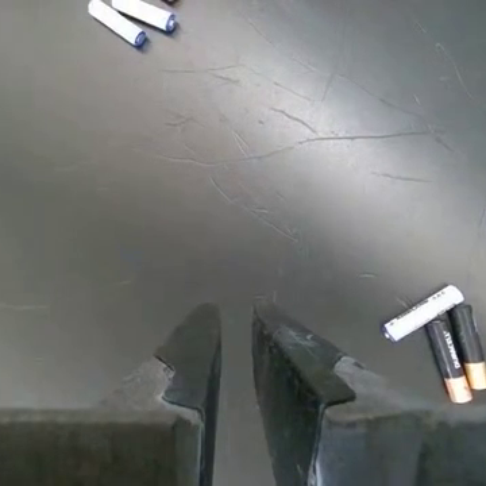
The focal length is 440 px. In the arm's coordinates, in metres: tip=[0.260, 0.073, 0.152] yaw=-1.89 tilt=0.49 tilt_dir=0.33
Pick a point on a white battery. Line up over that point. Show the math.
White battery: at (420, 315)
Spot straight below the gripper: (287, 286)
Gap right in the picture ≈ 0.071 m
Gap up in the picture ≈ -0.013 m
Picture right, in the arm's axes = (cos(yaw), sin(yaw)) = (cos(-1.89), sin(-1.89)) = (-0.314, -0.949)
Picture up, in the arm's axes = (-sin(yaw), cos(yaw)) = (0.949, -0.314)
Move = gap right × picture right + gap up × picture up = 0.071 × (-0.314, -0.949) + (-0.013) × (0.949, -0.314) = (-0.035, -0.063) m
New position = tip + move = (0.260, 0.073) + (-0.035, -0.063) = (0.225, 0.010) m
Distance to move = √((-0.035)² + (-0.063)²) = 0.072 m
Lined up to begin with (within 0.02 m)? 0.072 ≥ 0.02, so no
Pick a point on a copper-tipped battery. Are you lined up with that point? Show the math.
Copper-tipped battery: at (465, 331)
Spot straight below the gripper: (287, 286)
Gap right in the picture ≈ 0.094 m
Gap up in the picture ≈ -0.022 m
Picture right, in the arm's axes = (cos(yaw), sin(yaw)) = (cos(-1.89), sin(-1.89)) = (-0.314, -0.949)
Picture up, in the arm's axes = (-sin(yaw), cos(yaw)) = (0.949, -0.314)
Move = gap right × picture right + gap up × picture up = 0.094 × (-0.314, -0.949) + (-0.022) × (0.949, -0.314) = (-0.050, -0.082) m
New position = tip + move = (0.260, 0.073) + (-0.050, -0.082) = (0.210, -0.009) m
Distance to move = √((-0.050)² + (-0.082)²) = 0.096 m
Lined up (within 0.02 m)? 0.096 ≥ 0.02, so no
